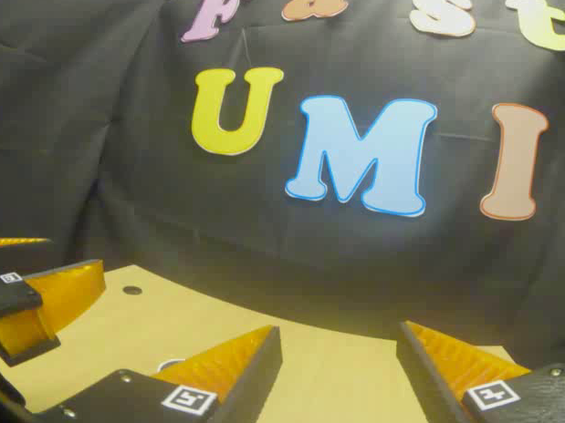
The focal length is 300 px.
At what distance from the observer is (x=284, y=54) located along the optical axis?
756 millimetres

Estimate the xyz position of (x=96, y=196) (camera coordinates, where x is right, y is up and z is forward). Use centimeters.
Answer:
(-74.7, 5.1, 99.2)

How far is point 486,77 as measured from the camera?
1.698ft

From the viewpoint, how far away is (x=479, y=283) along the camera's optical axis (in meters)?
0.542

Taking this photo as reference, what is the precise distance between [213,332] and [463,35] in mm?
1035

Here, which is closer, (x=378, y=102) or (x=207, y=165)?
(x=378, y=102)

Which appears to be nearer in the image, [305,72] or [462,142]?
[462,142]

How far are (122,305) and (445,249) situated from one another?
741 mm

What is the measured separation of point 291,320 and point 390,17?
1.006 meters

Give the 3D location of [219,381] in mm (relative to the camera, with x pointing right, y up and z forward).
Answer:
(-27, -72, 92)

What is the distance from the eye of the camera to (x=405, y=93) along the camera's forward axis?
61.1cm

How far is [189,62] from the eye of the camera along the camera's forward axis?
891mm

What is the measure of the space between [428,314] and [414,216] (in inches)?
10.87

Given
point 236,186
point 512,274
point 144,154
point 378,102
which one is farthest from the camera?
point 144,154

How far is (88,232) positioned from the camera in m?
0.978

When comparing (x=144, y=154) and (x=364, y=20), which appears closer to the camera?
(x=364, y=20)

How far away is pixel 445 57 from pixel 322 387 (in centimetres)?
87.9

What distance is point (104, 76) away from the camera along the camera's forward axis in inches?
35.95

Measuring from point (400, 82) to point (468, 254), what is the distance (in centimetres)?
50.1

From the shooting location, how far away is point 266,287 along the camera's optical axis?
76.9 cm

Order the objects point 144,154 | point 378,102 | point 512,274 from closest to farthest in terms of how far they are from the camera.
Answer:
point 512,274 → point 378,102 → point 144,154

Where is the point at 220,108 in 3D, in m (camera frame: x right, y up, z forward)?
(-0.199, 0.345, 0.830)

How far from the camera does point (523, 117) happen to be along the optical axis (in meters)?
0.468
